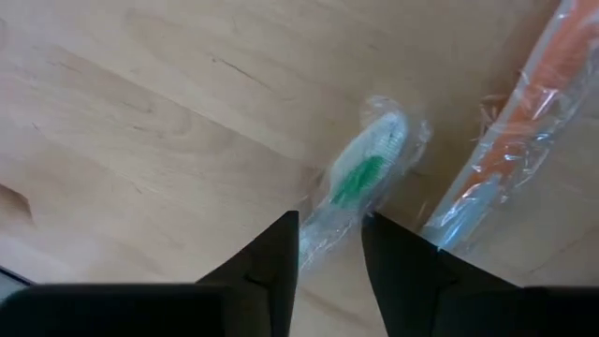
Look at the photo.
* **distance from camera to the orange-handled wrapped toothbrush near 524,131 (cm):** 7.2
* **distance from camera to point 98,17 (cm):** 8.5
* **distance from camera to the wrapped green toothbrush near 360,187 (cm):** 8.7
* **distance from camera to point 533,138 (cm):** 7.3
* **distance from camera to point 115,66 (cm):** 9.1
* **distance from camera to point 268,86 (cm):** 8.3
